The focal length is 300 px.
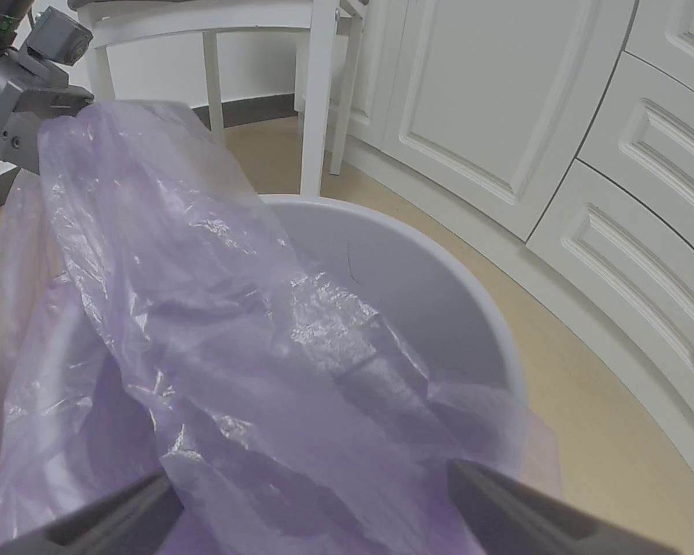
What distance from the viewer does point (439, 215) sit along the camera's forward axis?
2.216 ft

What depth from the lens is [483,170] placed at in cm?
54.4

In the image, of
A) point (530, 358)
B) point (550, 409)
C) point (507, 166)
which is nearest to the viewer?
point (550, 409)

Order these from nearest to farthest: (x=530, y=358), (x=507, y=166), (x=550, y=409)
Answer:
(x=550, y=409)
(x=530, y=358)
(x=507, y=166)

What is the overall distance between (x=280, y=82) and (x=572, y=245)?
1056mm

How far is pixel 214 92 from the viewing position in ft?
2.15

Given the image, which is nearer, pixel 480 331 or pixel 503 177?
pixel 480 331

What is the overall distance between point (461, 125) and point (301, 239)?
19.24 inches

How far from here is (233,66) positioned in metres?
0.86

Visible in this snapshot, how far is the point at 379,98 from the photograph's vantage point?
2.153 feet

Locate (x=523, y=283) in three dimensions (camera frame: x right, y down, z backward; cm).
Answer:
(35.5, 0.4, -56.5)

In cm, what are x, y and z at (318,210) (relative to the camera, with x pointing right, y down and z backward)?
(-1.9, -4.7, -20.7)

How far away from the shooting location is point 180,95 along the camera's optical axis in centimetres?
81.5

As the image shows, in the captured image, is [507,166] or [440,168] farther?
[440,168]

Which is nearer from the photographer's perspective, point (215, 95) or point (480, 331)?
point (480, 331)

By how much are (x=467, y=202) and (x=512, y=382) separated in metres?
0.55

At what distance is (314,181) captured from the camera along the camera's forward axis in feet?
1.35

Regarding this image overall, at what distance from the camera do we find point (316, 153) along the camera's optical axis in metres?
0.38

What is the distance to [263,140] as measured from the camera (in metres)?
0.91

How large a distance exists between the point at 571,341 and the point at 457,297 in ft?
1.59

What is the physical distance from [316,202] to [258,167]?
649 millimetres

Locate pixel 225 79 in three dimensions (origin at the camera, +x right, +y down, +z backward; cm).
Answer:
(-39.1, -68.1, -87.7)

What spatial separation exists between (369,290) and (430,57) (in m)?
0.56
